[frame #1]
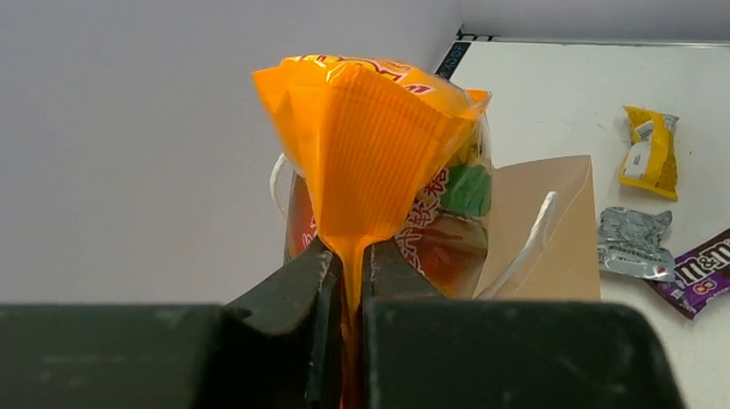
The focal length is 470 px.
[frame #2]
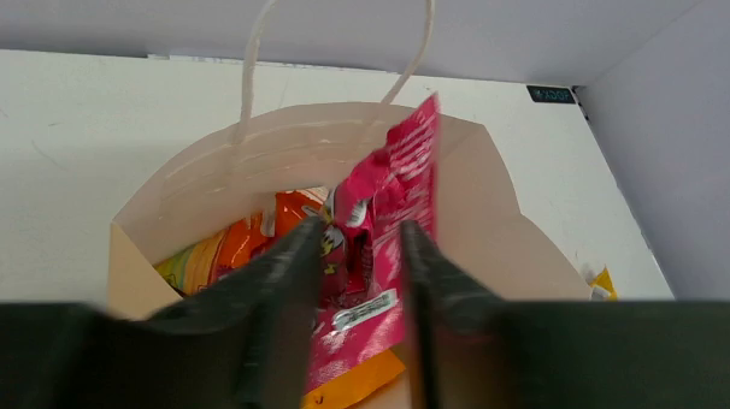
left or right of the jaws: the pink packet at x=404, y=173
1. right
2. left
1
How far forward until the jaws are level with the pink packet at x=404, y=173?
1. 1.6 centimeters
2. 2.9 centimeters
1
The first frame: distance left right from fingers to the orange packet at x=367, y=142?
right: 0.3 centimeters
